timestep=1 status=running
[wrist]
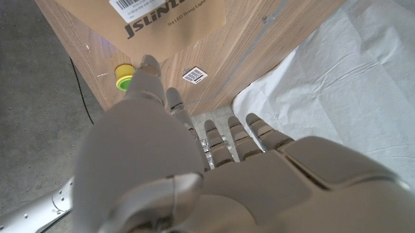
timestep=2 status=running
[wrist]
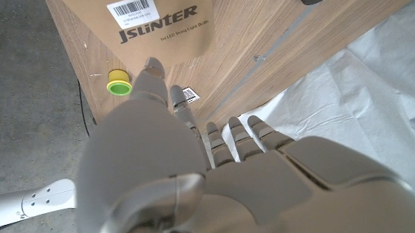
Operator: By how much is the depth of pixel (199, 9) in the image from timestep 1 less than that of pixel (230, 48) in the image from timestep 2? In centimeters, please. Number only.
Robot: 20.6
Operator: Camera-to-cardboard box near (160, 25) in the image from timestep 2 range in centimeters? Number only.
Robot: 21.1
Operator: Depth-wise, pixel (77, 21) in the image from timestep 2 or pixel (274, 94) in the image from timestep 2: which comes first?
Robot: pixel (77, 21) in the image from timestep 2
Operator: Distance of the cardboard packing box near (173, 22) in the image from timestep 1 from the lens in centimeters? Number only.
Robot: 21.2
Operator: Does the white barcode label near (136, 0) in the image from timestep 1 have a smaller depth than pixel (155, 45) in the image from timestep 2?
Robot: Yes.
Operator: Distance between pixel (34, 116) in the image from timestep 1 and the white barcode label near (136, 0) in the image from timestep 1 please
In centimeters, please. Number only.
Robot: 90.8
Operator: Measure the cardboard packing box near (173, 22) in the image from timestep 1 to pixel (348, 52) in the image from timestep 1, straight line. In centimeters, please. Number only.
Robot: 60.0
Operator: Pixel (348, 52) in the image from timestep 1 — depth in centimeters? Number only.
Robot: 56.1
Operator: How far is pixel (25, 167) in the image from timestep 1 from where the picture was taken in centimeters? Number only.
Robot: 63.1
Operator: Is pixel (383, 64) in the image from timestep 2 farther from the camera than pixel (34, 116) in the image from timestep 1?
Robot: No.
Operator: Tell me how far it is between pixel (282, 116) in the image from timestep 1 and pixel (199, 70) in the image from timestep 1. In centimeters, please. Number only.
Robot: 50.1
